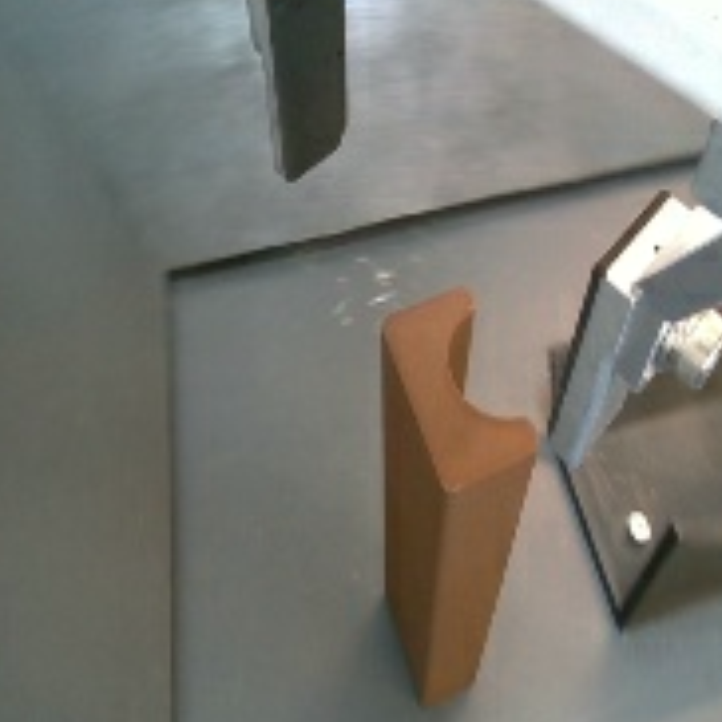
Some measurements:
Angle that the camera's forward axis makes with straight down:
39 deg
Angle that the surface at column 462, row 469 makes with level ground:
2 deg
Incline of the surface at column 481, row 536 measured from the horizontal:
90 deg
